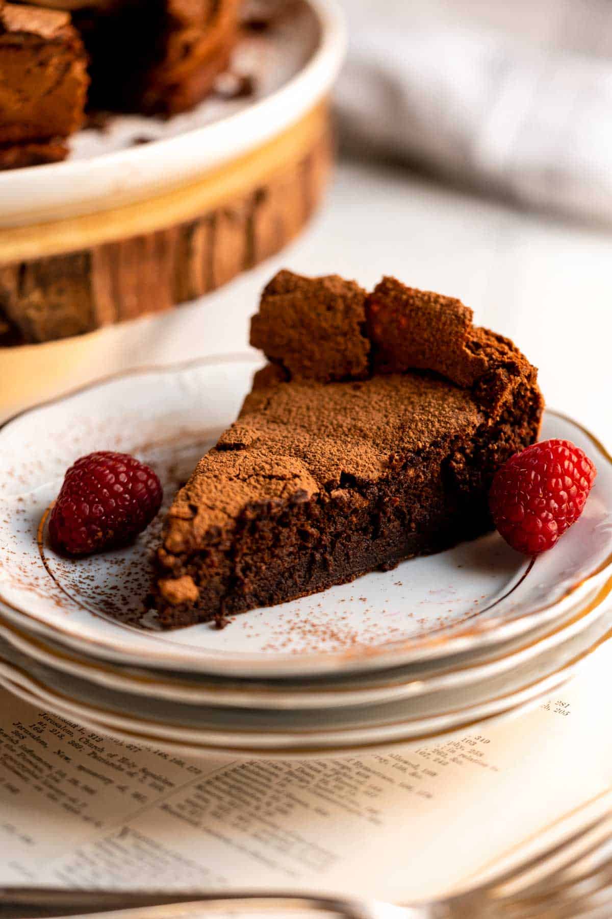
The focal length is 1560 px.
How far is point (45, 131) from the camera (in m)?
0.381
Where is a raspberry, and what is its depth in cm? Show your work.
Pixel: (104, 504)
Edges: (51, 542), (150, 468)
Apparent size = √((150 − 51)² + (542 − 468)²) = 124 px
Real size ≈ 2.4 cm
Distance = focal length × real size / apparent size = 1560 × 2.4 / 124 = 30.2 cm
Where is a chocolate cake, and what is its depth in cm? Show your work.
Pixel: (346, 448)
Edges: (159, 607), (484, 329)
Apparent size = √((484 − 159)² + (607 − 329)²) = 428 px
Real size ≈ 8.7 cm
Distance = focal length × real size / apparent size = 1560 × 8.7 / 428 = 31.7 cm
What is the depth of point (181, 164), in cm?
36.7
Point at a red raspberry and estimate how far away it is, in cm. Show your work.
Pixel: (540, 493)
Edges: (507, 541), (575, 445)
Apparent size = √((575 − 507)² + (541 − 445)²) = 118 px
Real size ≈ 2.3 cm
Distance = focal length × real size / apparent size = 1560 × 2.3 / 118 = 30.4 cm
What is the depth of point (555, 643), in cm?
27.5
